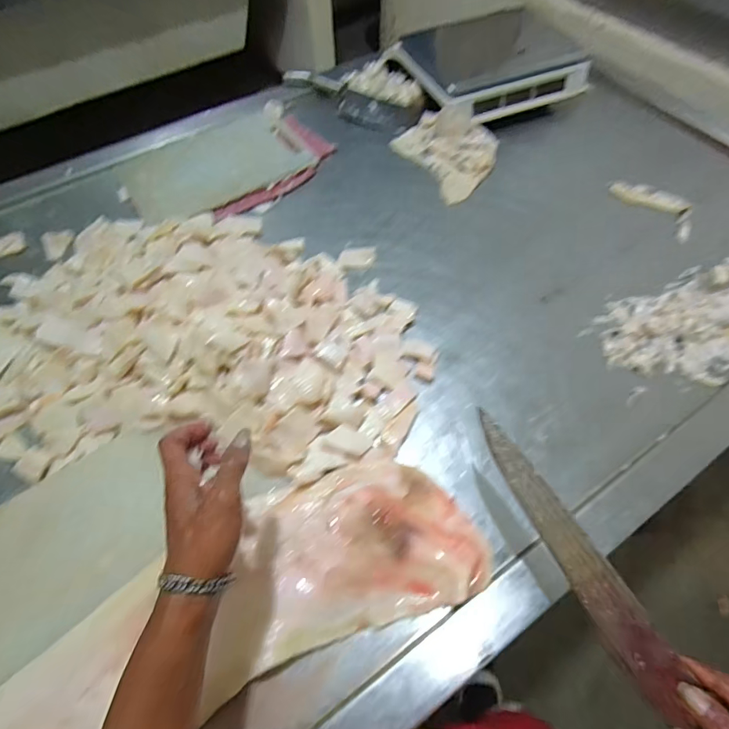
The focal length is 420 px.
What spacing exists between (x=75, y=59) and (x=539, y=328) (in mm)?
1783

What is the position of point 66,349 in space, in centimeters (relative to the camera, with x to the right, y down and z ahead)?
(-39.9, -2.1, 55.6)

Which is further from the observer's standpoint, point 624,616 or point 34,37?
point 34,37

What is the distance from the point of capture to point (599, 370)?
583mm

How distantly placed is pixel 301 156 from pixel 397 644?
0.80 metres

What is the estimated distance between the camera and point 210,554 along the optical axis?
0.30 metres

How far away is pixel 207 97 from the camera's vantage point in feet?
5.95

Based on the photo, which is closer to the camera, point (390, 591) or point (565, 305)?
point (390, 591)

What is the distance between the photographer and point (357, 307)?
0.62m

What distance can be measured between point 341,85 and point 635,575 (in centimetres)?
149.0

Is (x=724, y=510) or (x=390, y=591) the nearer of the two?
(x=390, y=591)

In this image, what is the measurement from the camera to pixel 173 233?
0.65 metres

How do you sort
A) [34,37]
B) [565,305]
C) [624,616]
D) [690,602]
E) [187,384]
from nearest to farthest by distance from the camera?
1. [624,616]
2. [187,384]
3. [565,305]
4. [690,602]
5. [34,37]

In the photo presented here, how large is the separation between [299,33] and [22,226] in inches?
56.53

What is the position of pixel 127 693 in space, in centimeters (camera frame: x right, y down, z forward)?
(-15.0, 20.8, 26.3)

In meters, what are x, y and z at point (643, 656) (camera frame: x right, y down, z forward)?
(0.228, 0.238, 0.338)

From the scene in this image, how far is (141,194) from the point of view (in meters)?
0.76

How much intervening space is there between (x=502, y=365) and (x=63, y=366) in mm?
598

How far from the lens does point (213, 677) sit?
40.1 cm

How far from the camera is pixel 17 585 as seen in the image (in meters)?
0.43

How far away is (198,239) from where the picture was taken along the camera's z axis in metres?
0.66

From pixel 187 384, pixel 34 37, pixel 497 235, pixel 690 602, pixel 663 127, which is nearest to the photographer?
pixel 187 384

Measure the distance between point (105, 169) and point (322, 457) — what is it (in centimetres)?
71.8
